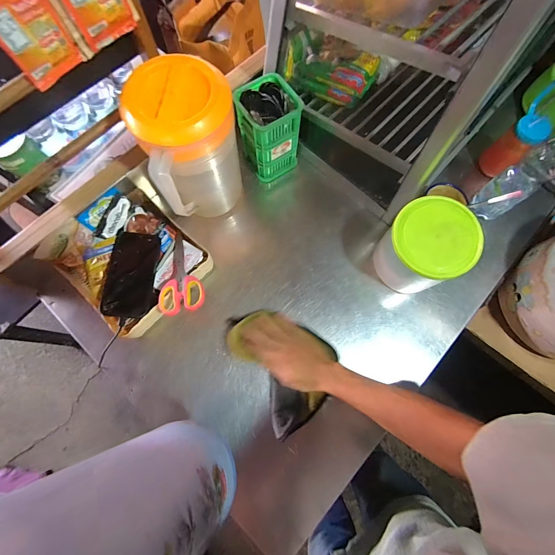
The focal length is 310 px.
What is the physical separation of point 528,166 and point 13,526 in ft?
2.452

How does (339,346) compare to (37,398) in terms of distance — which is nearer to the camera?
(339,346)

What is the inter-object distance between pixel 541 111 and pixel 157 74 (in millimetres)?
857

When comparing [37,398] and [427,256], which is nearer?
[427,256]

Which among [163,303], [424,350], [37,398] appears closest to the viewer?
[163,303]

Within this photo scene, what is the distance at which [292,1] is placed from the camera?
1.451ft

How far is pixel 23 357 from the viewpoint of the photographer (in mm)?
1402

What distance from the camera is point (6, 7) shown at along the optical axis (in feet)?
1.116

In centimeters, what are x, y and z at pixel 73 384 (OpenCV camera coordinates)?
(-87.3, 45.9, 135.1)

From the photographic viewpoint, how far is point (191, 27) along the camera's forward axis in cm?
103.2

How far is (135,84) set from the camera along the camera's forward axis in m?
0.422

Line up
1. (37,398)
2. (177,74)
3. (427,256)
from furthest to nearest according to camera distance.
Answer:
(37,398) → (427,256) → (177,74)

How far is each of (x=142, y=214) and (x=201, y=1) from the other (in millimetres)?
888

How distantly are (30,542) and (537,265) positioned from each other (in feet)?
2.540

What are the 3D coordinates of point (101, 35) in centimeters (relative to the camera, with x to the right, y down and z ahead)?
(-24.1, -33.1, 41.9)

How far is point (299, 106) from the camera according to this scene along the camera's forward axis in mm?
547

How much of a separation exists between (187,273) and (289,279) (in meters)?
0.198

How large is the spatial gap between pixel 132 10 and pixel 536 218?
85.6 centimetres

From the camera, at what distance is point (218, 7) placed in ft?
3.444

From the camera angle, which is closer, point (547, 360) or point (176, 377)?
point (176, 377)

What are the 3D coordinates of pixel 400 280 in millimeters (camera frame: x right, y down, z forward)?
(248, 5, 615)

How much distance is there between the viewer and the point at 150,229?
624 mm

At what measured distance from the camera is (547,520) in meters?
0.242
